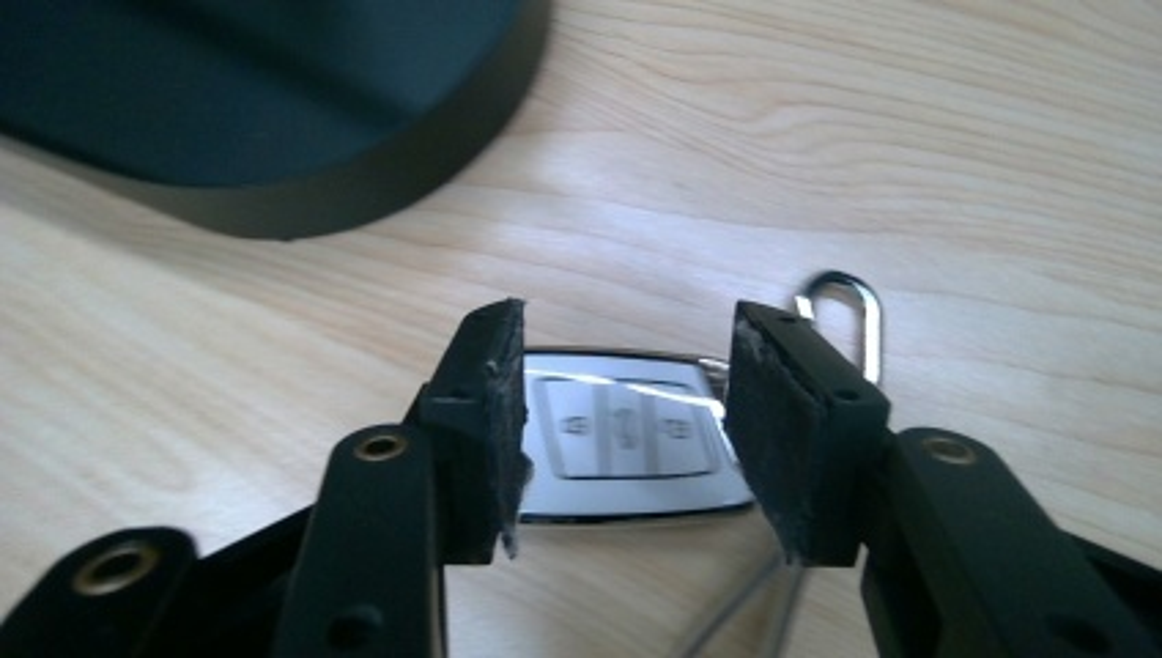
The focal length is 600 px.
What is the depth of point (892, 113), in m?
0.166
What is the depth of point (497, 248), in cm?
16.2
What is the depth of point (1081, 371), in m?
0.144
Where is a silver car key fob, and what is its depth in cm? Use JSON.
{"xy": [626, 445], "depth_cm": 13.0}
